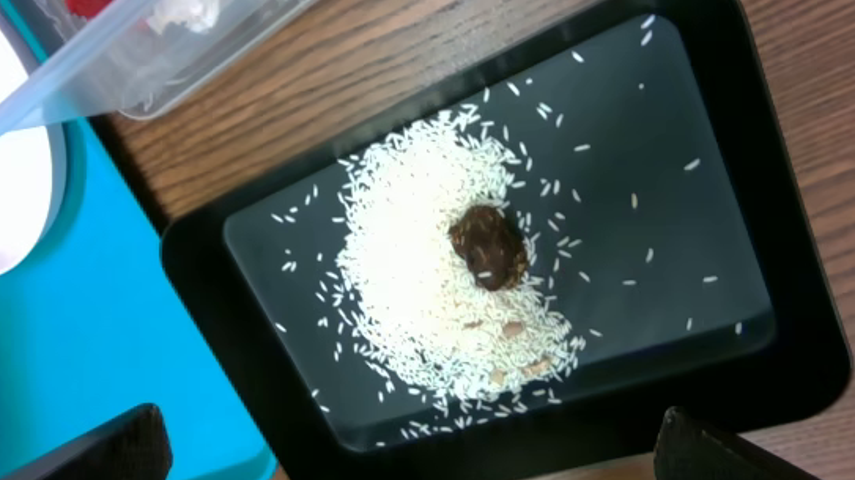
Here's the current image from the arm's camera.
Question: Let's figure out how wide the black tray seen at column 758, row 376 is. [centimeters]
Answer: 27.1 cm

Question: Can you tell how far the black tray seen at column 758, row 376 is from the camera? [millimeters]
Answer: 236 mm

